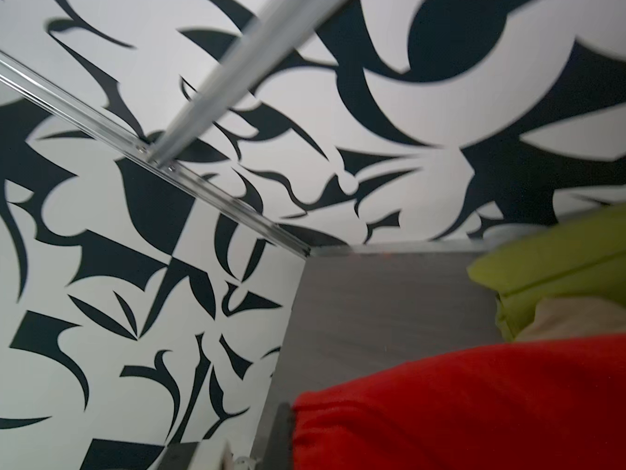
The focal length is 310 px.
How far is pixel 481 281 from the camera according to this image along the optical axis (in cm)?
42.3

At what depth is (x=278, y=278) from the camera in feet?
2.641

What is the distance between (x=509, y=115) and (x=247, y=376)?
697mm

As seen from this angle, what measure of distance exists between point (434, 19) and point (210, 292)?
614 mm

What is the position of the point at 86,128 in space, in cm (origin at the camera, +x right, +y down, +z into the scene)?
(-40.7, -17.9, 54.3)

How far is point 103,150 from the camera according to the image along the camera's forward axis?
0.569m

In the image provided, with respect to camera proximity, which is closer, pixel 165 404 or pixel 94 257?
pixel 94 257

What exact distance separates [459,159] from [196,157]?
0.444 metres

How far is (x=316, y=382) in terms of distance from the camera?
0.610 m

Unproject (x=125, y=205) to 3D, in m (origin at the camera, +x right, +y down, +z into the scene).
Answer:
(-0.363, -0.054, 0.589)

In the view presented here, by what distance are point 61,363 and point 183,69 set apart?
1.630 feet

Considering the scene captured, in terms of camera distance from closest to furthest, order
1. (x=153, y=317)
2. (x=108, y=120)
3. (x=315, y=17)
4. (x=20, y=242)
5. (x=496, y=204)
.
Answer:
(x=315, y=17) → (x=496, y=204) → (x=20, y=242) → (x=108, y=120) → (x=153, y=317)

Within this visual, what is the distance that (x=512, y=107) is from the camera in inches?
11.93

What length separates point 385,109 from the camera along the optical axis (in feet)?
1.153

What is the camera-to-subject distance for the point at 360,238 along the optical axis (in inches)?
26.86

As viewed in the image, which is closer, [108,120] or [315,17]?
[315,17]

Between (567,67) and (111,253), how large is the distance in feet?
2.220

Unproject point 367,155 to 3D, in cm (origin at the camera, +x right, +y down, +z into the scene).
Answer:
(7.2, -10.1, 43.1)

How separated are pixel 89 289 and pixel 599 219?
29.60 inches

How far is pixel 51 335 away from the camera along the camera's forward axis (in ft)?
1.655

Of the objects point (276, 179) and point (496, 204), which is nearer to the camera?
point (496, 204)

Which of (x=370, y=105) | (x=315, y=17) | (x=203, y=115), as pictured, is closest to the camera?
(x=315, y=17)

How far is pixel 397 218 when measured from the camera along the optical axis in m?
0.558
